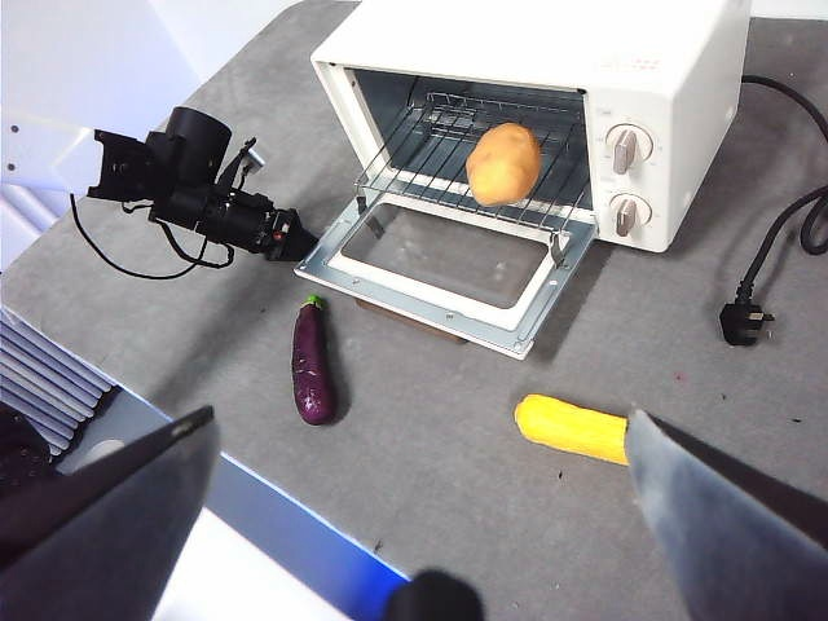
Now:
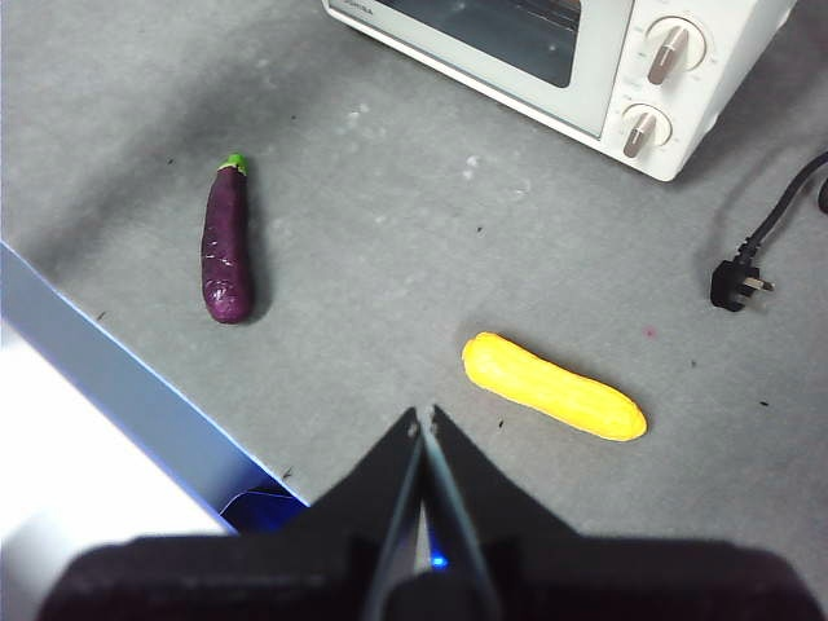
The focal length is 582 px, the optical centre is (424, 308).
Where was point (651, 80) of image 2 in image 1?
[617, 172]
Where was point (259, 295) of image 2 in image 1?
[340, 400]
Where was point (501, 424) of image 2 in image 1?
[560, 476]
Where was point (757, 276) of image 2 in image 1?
[758, 311]
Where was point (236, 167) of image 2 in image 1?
[314, 304]
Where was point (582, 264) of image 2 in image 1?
[608, 330]
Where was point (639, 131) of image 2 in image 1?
[623, 213]
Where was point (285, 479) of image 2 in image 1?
[377, 551]
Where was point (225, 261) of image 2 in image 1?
[312, 373]
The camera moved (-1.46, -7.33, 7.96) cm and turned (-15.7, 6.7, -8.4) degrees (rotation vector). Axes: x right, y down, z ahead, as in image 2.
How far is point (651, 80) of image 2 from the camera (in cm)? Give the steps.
In image 1: (617, 172)
Lens distortion: small
With the camera's turn undone = (617, 172) rotated by (15.7, -6.7, 8.4) degrees = (590, 25)
Parallax in x = 590 - 651 = -61 px
Pixels from centre = 590 - 424 = 166 px
Depth = (focal length * move right - pixels from centre * move ahead) / parallax = (582 * (-1.46) - 166 * 7.96) / (-61) = (-849.72 - 1321.36) / (-61) = -2171.08 / (-61) = 35.6 cm
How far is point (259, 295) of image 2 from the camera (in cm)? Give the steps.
In image 1: (340, 400)
Lens distortion: small
With the camera's turn undone = (340, 400) rotated by (15.7, -6.7, 8.4) degrees = (268, 221)
Parallax in y = 221 - 295 = -74 px
Pixels from centre = 221 - 308 = -87 px
Depth = (focal length * move down - pixels from centre * move ahead) / parallax = (582 * (-7.33) - (-87) * 7.96) / (-74) = (-4266.06 - (-692.52)) / (-74) = -3573.54 / (-74) = 48.3 cm
